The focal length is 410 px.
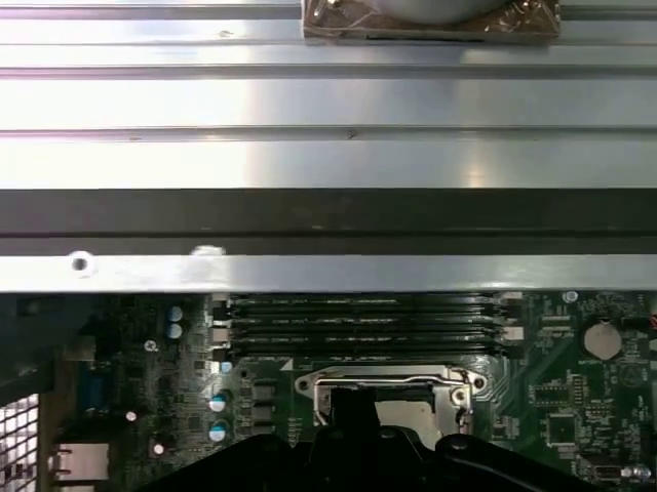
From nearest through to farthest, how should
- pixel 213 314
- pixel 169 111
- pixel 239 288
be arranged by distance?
1. pixel 239 288
2. pixel 213 314
3. pixel 169 111

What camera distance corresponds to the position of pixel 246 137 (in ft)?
0.839

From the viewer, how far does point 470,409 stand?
213 millimetres

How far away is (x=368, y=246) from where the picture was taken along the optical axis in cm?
7.3

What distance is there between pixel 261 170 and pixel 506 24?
0.177 m

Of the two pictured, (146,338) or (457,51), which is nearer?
(146,338)

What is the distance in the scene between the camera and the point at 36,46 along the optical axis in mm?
250

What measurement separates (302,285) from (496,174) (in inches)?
8.67

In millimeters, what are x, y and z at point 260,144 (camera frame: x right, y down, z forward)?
(-41, -67, 256)

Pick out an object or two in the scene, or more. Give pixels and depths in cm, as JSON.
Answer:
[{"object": "case wall", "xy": [330, 272], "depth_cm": 7.3}, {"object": "pale cpu", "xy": [420, 413], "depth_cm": 21.0}, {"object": "silvery cpu cover", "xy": [386, 379], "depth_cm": 21.5}]

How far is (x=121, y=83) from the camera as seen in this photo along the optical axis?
252mm

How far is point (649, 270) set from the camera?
0.073 m

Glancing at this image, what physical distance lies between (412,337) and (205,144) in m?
0.170

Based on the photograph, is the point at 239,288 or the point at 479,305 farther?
the point at 479,305

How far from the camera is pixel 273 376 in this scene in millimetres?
218

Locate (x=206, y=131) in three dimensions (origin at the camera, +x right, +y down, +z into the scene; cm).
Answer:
(-7.5, -7.5, 25.5)

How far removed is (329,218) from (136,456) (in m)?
0.208

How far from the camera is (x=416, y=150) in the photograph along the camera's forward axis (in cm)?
25.7
